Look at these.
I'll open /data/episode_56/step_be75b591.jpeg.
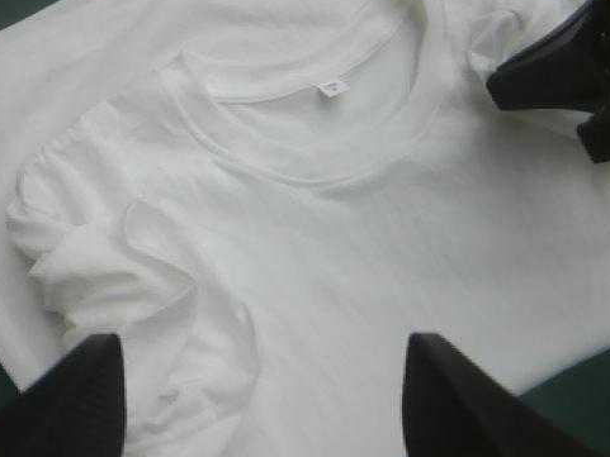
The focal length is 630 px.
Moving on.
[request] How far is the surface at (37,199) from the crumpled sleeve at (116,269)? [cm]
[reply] approx. 5.7 centimetres
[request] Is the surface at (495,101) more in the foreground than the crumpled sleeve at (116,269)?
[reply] no
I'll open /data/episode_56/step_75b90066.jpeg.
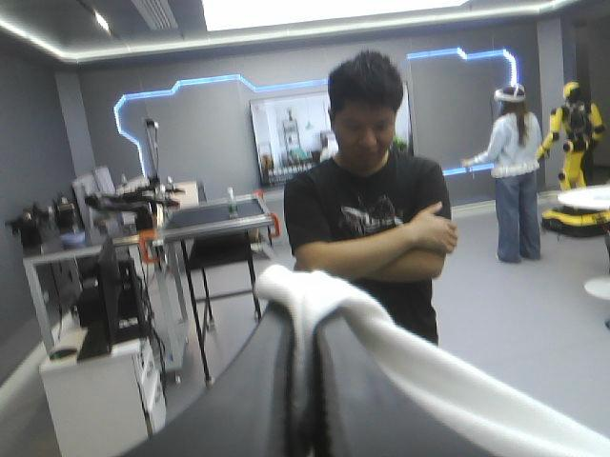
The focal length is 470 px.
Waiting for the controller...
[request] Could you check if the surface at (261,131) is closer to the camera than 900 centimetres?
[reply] yes
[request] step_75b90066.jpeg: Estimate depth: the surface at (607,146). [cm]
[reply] approx. 472.1 centimetres
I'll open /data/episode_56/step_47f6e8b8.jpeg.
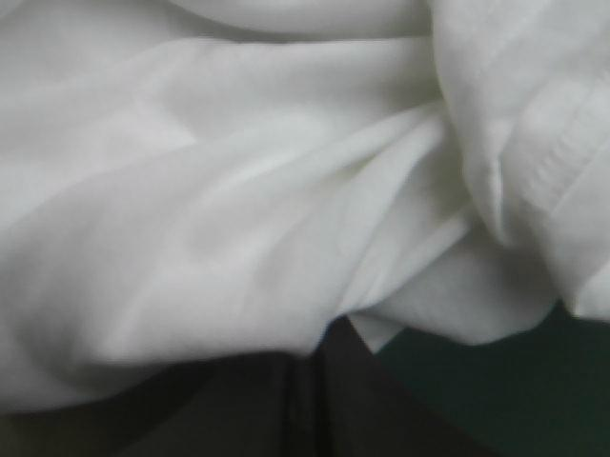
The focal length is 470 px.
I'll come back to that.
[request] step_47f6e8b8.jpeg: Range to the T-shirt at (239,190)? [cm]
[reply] approx. 11.1 centimetres
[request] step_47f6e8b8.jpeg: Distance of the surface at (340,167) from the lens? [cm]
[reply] approx. 11.4 centimetres
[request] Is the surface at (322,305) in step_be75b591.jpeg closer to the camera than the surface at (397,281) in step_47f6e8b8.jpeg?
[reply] no
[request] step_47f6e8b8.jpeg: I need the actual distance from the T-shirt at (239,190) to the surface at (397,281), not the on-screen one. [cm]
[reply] approx. 4.5 centimetres
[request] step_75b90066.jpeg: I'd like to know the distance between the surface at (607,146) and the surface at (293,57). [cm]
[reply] approx. 344.4 centimetres
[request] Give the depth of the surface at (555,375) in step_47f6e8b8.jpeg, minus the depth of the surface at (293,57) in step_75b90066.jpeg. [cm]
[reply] -542.9 centimetres
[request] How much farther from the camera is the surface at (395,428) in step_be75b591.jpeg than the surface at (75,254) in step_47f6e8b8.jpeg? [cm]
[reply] 23.0 centimetres
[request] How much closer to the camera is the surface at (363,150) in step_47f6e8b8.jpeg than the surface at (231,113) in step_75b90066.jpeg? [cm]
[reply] 551.0 centimetres
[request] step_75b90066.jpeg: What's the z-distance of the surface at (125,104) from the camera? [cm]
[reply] approx. 557.9 centimetres
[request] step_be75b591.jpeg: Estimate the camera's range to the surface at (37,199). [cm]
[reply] approx. 32.2 centimetres
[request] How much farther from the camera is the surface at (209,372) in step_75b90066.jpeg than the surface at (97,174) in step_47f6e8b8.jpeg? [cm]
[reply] 283.9 centimetres
